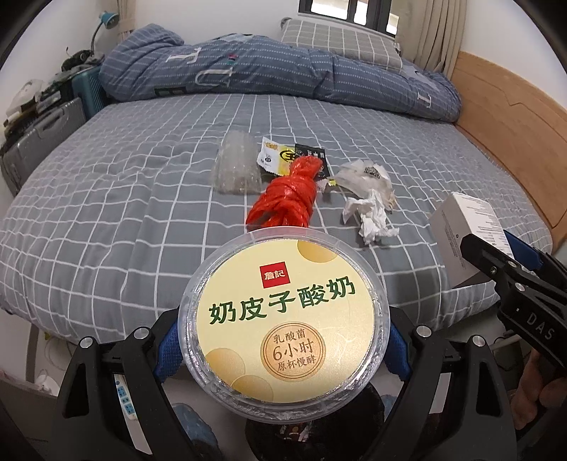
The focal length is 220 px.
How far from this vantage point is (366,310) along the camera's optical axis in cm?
7.9

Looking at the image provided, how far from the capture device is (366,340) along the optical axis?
72 mm

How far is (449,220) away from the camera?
0.454 feet

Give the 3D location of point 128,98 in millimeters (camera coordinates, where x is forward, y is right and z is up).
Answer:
(675, -710, 620)

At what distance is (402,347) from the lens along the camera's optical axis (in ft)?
0.217

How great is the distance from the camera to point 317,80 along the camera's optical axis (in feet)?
2.257

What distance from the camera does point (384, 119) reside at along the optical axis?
721mm

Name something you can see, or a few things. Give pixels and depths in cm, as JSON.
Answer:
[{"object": "yogurt tub", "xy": [284, 319], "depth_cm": 7.8}]

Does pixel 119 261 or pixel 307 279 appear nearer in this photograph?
pixel 307 279

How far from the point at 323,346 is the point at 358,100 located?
0.958 m

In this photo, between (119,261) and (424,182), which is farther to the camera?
(424,182)

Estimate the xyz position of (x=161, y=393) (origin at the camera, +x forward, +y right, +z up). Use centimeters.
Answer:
(4.4, -3.6, -4.8)

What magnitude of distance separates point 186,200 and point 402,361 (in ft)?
0.935

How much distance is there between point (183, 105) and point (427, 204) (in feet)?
2.585

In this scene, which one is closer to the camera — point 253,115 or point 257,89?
point 253,115

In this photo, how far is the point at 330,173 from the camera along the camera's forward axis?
0.354 meters

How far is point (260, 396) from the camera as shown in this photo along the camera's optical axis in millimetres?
61

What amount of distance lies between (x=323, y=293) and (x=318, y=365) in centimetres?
2.9
